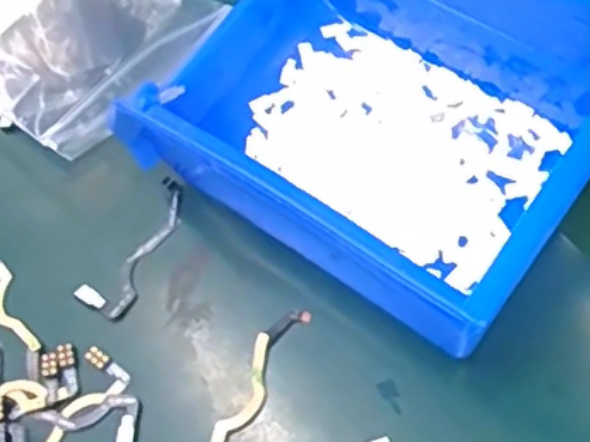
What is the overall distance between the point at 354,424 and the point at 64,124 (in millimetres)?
135

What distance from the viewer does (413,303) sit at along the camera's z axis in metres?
0.24

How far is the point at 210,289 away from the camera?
0.28 meters

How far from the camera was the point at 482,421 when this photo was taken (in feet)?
0.80

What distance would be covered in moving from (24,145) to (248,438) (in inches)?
5.72

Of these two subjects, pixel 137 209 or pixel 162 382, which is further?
pixel 137 209

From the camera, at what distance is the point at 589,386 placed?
24.3 centimetres

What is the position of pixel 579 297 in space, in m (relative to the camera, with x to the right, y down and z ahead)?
(0.090, 0.024, 0.254)

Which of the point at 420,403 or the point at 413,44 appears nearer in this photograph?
the point at 420,403

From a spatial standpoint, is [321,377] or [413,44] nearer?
[321,377]

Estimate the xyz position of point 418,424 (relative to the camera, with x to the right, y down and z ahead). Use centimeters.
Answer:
(3.8, 6.2, 24.7)

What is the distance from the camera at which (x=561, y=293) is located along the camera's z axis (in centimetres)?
25.5

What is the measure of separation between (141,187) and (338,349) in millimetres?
94

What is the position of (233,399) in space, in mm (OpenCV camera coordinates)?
(-19, 56, 258)

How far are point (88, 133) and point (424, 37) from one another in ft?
0.41

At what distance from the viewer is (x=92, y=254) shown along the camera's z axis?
290 millimetres

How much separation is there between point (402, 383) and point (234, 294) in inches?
2.51

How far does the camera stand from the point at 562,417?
0.792 ft

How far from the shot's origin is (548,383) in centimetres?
24.5

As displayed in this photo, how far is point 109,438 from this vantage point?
25.9cm

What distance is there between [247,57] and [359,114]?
0.147 feet
